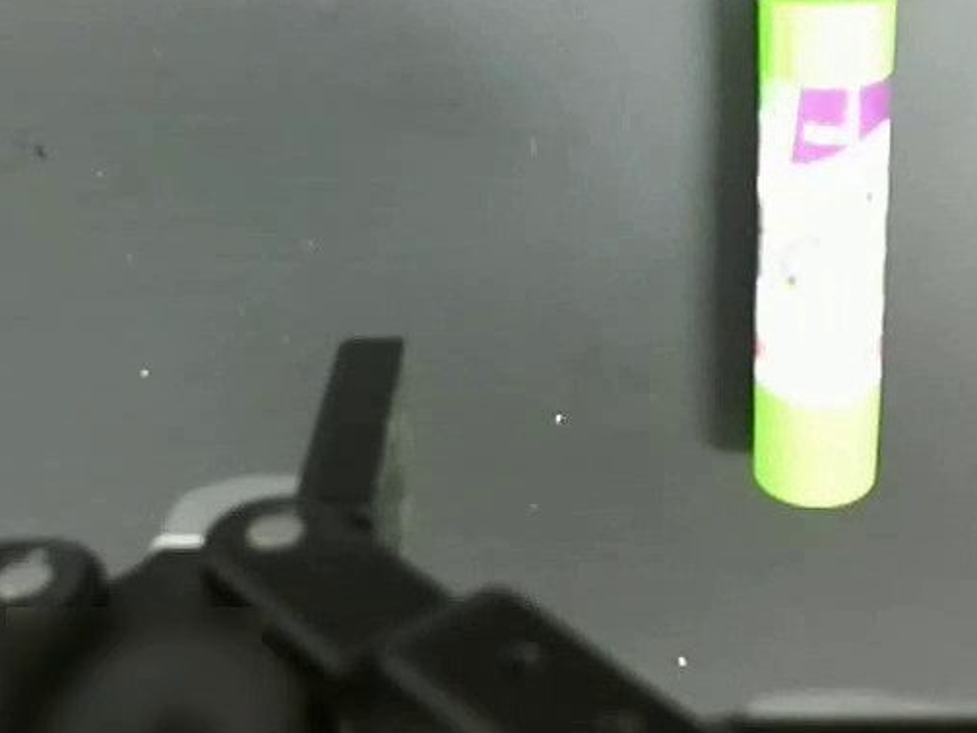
Prompt: How long does the white label measure from end to end, in cm? Roughly is fine. Leave out the unit.
Response: 7

Prompt: Does the width of the white label exceed 4.4 cm?
Response: no

